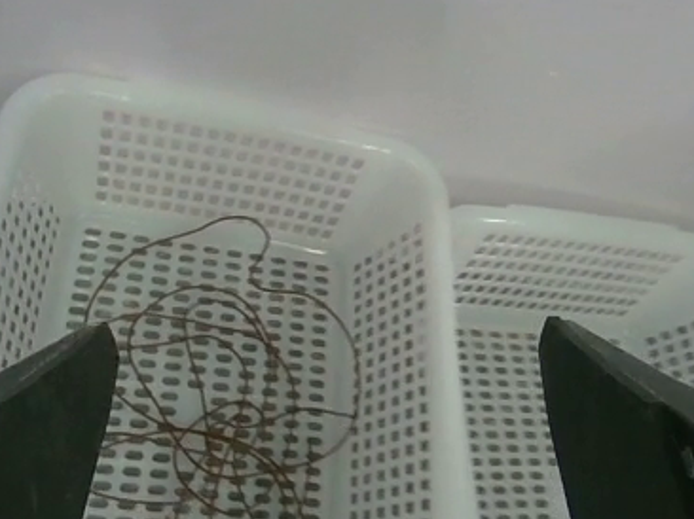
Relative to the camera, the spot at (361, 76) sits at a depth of 16.8 inches.
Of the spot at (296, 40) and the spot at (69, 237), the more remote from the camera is the spot at (69, 237).
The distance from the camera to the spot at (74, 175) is 18.1 inches.
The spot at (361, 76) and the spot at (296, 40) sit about 1.8 inches from each other.
